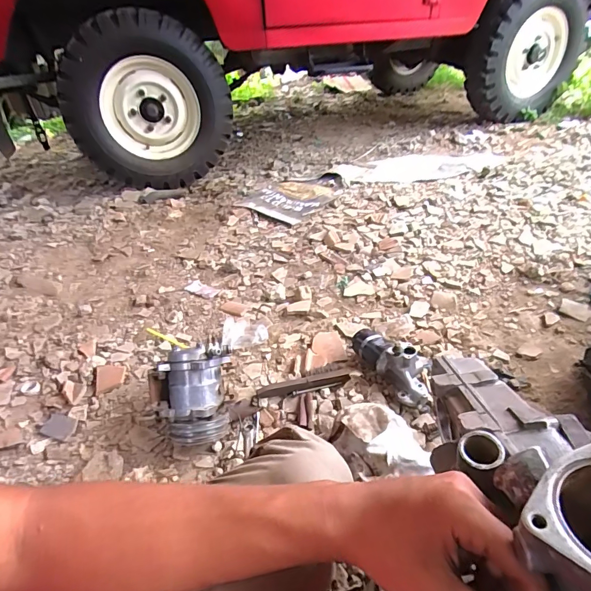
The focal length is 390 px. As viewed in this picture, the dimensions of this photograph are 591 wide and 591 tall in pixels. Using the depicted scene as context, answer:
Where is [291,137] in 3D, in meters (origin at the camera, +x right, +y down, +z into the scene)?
(-0.031, -1.111, 2.757)

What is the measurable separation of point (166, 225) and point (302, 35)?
3.832ft

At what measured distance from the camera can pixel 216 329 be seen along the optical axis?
115.8 centimetres

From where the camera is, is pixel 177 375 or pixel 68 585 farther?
pixel 177 375

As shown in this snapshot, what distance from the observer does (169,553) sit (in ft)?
0.83

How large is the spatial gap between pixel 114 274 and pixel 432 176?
153.1 centimetres

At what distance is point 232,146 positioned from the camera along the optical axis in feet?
8.78

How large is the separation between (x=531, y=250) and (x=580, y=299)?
27.2cm

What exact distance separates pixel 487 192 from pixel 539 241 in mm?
447

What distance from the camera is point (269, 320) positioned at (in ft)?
3.87

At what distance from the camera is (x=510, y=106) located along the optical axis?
92.70 inches

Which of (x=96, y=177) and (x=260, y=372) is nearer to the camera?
(x=260, y=372)

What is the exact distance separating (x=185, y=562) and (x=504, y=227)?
1559 millimetres

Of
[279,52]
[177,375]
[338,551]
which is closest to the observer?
[338,551]

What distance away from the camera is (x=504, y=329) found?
1077 millimetres

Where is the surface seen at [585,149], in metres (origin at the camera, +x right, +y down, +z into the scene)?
(1.505, -0.760, 2.018)

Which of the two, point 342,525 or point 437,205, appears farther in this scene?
point 437,205

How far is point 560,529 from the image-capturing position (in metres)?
0.17

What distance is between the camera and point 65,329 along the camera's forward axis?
1.20m

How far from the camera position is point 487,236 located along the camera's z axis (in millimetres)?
1426

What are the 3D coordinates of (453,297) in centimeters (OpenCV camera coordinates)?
(48.9, 0.6, 119.7)

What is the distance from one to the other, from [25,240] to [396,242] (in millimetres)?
1605

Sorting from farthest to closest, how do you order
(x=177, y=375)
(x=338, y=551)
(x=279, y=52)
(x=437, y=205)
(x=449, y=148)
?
(x=449, y=148)
(x=279, y=52)
(x=437, y=205)
(x=177, y=375)
(x=338, y=551)
